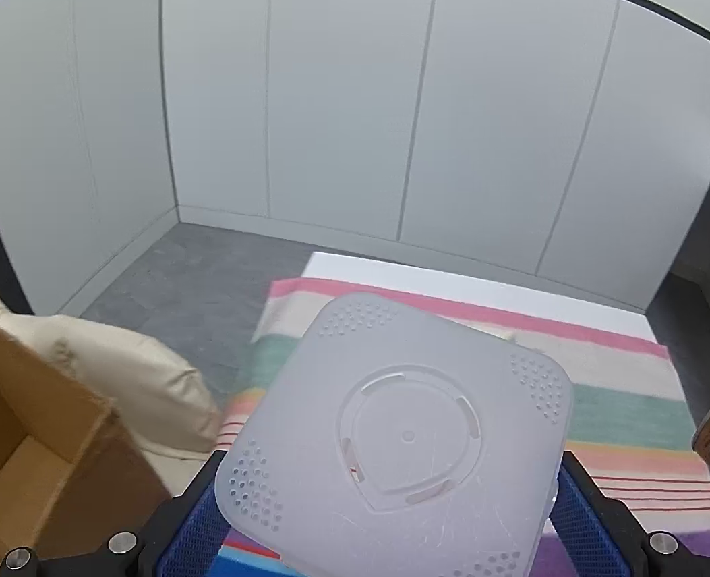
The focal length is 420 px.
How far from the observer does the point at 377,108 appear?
1120 mm

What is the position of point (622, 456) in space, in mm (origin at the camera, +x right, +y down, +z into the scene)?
(290, 175, 354)

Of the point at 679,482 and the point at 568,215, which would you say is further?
the point at 568,215

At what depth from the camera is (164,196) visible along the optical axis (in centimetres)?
144.7

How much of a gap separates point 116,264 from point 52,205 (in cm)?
37.5

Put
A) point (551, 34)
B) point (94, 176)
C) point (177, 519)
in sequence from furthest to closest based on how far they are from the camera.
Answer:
point (94, 176) → point (551, 34) → point (177, 519)

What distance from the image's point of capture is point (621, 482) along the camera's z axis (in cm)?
32.8

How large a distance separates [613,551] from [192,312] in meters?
1.235

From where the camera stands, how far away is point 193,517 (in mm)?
79

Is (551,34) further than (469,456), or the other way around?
(551,34)

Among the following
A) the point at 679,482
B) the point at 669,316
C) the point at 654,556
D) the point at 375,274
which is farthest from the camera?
the point at 669,316

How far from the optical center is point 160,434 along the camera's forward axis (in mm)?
378

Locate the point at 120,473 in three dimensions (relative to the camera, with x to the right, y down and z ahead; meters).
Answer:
(-0.145, 0.104, 0.202)

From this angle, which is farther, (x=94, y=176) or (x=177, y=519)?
(x=94, y=176)

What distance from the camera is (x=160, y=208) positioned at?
1443 millimetres

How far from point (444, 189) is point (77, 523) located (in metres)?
1.203

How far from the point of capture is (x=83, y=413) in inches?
8.99

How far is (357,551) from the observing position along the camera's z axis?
7.7 cm

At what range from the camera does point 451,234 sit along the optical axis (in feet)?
4.219

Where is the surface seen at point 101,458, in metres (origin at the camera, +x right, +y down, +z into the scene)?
(-0.142, 0.087, 0.183)

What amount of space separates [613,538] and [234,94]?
140.5 cm

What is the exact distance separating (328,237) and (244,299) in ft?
1.248

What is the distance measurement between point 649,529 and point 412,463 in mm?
390
